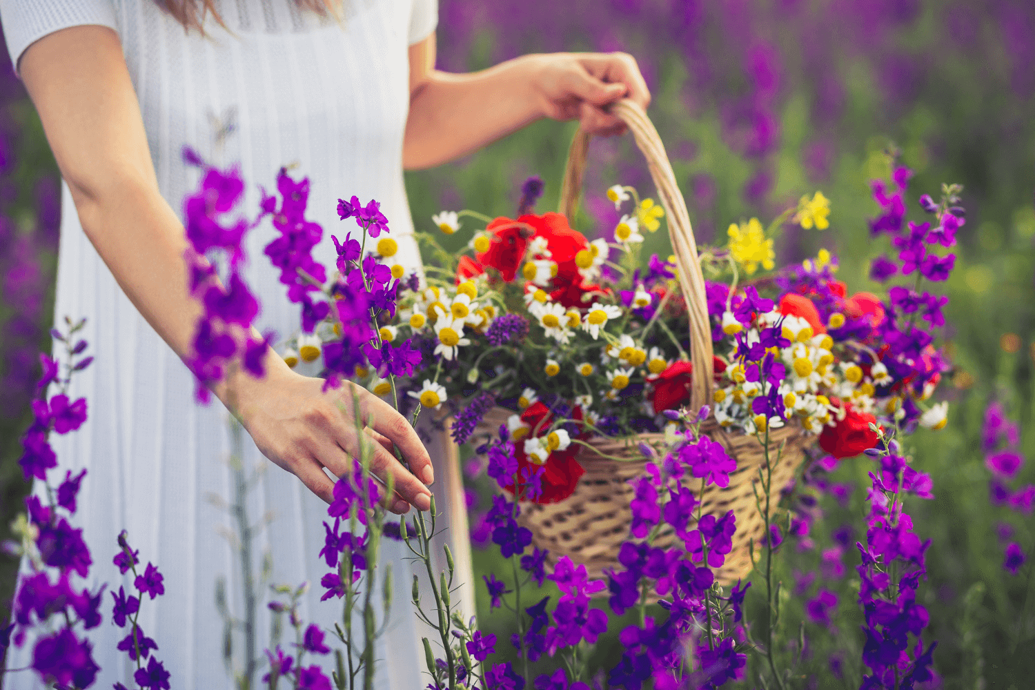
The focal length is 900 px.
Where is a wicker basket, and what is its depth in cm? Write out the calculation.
Position in the image: (606, 477)
Endpoints: (635, 105), (656, 543)
Apparent span = sqrt((656 - 635)^2 + (543 - 105)^2) = 439 px
Actual span ≈ 39.6 cm
Depth = focal length * actual span / apparent span = 900 * 39.6 / 439 = 81.2 cm
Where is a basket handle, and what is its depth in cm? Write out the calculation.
Position in the image: (675, 232)
Endpoints: (606, 107), (709, 402)
Apparent span = sqrt((709 - 606)^2 + (402 - 107)^2) = 312 px
Actual span ≈ 27.6 cm
Depth = focal length * actual span / apparent span = 900 * 27.6 / 312 = 79.6 cm
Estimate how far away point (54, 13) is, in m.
0.74
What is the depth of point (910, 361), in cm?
83.9
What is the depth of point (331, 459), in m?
0.60
